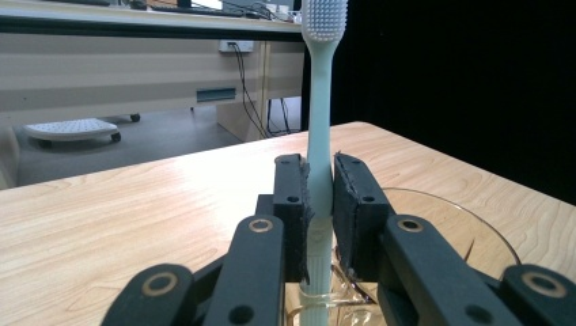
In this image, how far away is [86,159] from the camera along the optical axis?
5.123 feet

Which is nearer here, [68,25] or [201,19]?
[68,25]

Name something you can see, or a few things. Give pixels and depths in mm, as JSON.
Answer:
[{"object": "toothbrush handle", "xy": [319, 169], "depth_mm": 101}]

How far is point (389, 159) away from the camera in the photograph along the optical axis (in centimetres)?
45.3

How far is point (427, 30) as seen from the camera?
1.200 m

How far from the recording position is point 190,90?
1.457 metres

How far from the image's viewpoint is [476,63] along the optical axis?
3.467ft

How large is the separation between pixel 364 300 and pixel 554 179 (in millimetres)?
1147

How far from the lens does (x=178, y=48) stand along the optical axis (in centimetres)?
133.3

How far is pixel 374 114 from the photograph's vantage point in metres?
1.552

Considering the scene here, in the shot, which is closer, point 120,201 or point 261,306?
point 261,306

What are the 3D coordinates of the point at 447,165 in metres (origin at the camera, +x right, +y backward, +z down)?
(0.247, -0.454, 0.003)

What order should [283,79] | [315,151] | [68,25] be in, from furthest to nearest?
[283,79]
[68,25]
[315,151]

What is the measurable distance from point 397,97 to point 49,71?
144.8 cm

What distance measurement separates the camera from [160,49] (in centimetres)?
129.2

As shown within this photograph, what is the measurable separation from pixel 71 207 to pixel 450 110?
1264 millimetres

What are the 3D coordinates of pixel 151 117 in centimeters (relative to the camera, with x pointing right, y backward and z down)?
(-102.3, -219.9, -34.2)

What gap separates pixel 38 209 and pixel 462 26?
4.282ft
